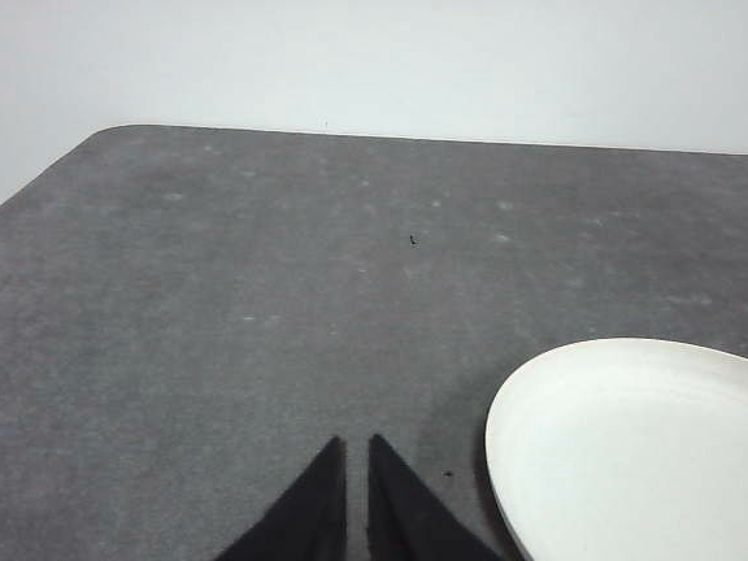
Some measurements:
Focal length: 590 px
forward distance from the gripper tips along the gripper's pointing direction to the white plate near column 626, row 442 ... 15.2 centimetres
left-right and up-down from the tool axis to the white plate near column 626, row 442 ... 13.4 centimetres to the right and 9.5 centimetres down
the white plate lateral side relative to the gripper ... right
